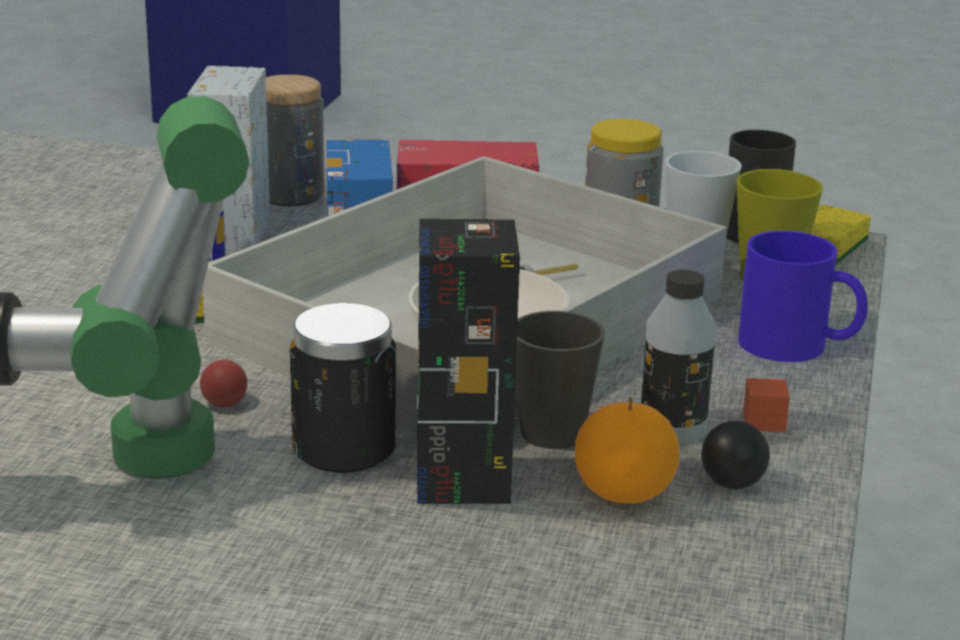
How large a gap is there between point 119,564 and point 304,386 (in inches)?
7.72

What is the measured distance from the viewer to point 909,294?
10.901 feet

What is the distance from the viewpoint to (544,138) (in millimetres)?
4163

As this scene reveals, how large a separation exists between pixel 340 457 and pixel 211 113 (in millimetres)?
283

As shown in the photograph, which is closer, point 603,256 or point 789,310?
point 789,310

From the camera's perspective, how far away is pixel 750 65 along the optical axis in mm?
4821

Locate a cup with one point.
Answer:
[556,375]

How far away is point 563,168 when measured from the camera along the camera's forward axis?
3.961 meters

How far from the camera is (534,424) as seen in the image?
4.301 ft

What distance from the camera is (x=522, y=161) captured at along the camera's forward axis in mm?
1755

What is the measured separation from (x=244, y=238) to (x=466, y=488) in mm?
537

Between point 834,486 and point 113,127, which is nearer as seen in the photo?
point 834,486

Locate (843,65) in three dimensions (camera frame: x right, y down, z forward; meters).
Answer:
(1.080, -0.756, 4.846)

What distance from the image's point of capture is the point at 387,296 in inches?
61.98

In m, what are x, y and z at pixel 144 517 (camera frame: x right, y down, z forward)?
(-0.249, 0.146, 1.209)

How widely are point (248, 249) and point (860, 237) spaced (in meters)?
0.657

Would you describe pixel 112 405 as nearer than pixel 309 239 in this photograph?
Yes

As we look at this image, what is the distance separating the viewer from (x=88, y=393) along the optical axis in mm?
1384
